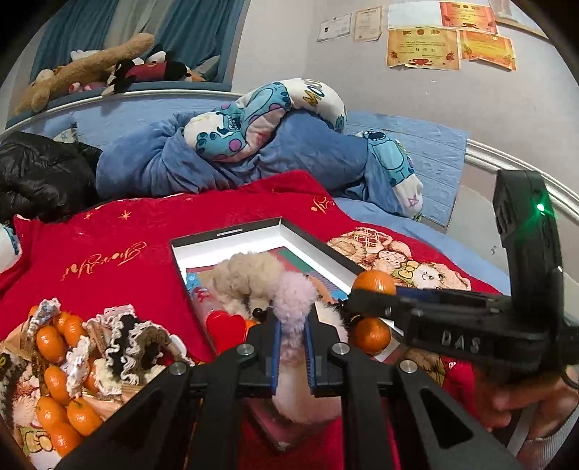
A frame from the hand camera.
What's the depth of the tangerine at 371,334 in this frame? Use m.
That's 0.194 m.
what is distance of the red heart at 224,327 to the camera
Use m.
That's 0.161 m.
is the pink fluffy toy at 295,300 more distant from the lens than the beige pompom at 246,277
No.
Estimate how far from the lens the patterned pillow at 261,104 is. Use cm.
I'd estimate 57.1 cm.
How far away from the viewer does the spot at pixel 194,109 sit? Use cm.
Depth: 92.2 cm.
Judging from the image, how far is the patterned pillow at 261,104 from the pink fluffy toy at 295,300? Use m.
approx 0.665 m
